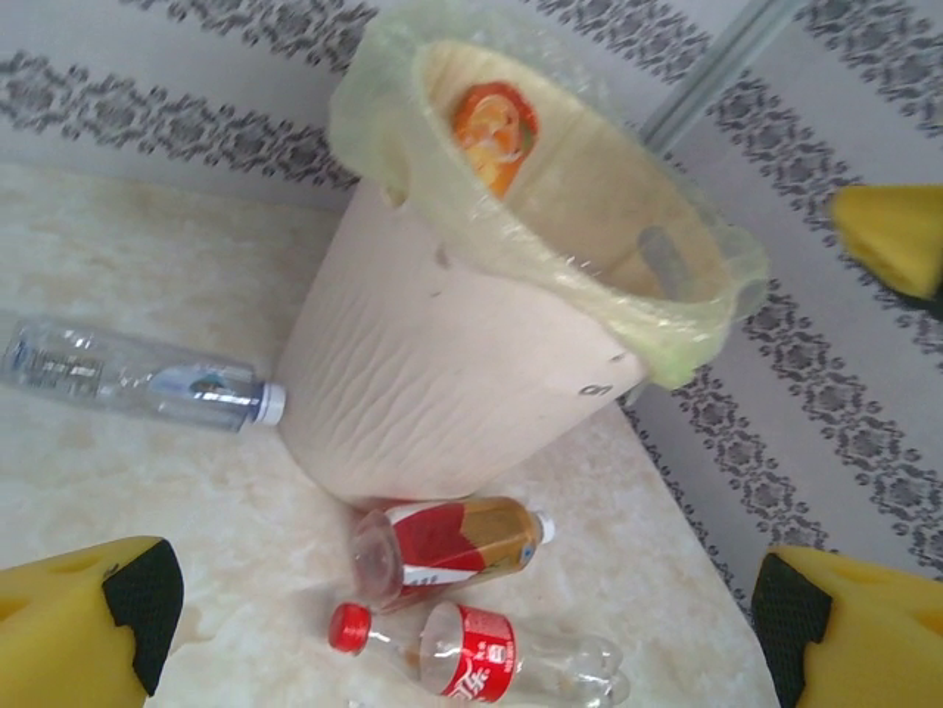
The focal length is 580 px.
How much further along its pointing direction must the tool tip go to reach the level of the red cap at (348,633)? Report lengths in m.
0.190
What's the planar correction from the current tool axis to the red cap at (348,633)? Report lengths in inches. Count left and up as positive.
[+3.0, -10.0]
